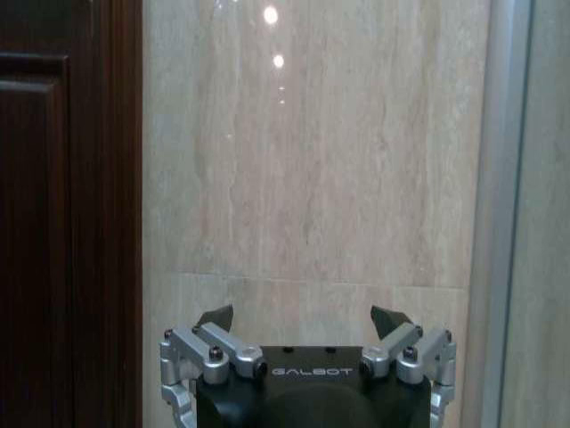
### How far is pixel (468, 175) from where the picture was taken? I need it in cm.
About 38.4 cm

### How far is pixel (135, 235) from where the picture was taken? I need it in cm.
About 40.7 cm

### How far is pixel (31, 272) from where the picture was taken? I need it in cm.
About 54.5 cm

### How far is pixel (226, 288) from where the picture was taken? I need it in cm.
About 42.0 cm

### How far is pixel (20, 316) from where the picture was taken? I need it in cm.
About 55.3 cm

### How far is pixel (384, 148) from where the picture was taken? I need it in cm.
About 39.2 cm

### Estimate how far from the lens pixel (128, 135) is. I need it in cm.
About 39.9 cm

